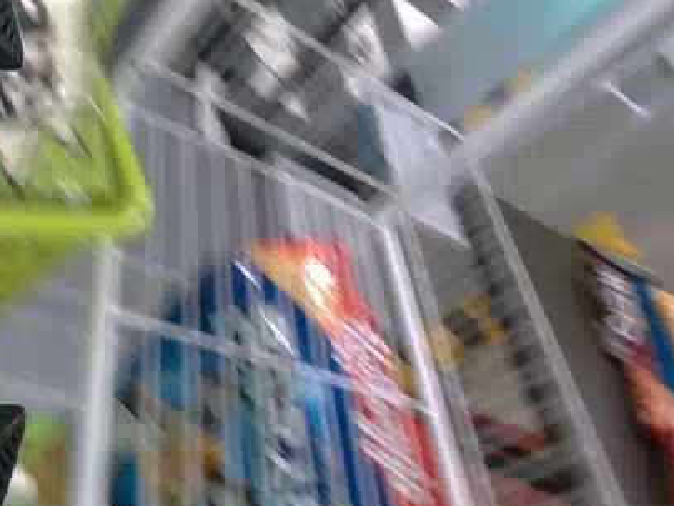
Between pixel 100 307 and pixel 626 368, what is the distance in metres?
1.152

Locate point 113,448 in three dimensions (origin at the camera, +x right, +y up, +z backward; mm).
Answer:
(-163, -144, -472)

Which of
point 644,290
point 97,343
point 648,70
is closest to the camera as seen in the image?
point 97,343

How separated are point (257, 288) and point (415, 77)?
201.5 cm

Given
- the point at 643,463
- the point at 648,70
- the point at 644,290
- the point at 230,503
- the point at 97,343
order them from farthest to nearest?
the point at 648,70, the point at 644,290, the point at 643,463, the point at 230,503, the point at 97,343

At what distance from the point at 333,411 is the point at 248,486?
0.237 ft

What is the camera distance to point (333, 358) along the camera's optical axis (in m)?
0.457

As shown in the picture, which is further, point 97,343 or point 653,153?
point 653,153

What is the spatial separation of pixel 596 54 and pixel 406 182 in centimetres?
17.3

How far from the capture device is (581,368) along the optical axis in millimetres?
1140

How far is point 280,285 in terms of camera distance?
477 mm

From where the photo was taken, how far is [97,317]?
0.321m

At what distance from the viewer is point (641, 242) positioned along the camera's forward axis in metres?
1.608

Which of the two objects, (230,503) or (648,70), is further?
(648,70)

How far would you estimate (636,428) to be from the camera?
1139mm

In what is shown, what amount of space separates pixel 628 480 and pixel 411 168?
1.054 meters

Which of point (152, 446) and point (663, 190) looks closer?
point (152, 446)

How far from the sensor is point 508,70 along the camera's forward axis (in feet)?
6.727

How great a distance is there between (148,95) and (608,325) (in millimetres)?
1550

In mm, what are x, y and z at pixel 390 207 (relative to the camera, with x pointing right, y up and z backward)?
(44, 39, -564)

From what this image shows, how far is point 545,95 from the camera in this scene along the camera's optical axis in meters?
0.490

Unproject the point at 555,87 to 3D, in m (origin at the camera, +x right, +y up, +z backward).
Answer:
(0.157, 0.121, -0.485)

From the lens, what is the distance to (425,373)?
48.2 cm
